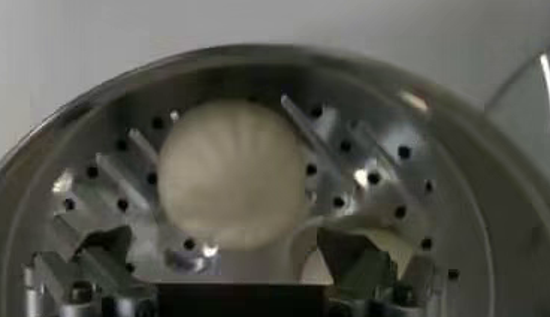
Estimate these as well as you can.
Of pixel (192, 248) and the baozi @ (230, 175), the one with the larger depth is pixel (192, 248).
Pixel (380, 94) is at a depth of 0.27 metres.
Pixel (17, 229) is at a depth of 0.25 metres.
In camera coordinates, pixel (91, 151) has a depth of 0.26 metres.
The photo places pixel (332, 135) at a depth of 0.28 metres.
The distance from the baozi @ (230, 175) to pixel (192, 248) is 0.08 metres.
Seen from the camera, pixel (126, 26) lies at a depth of 0.38 metres.
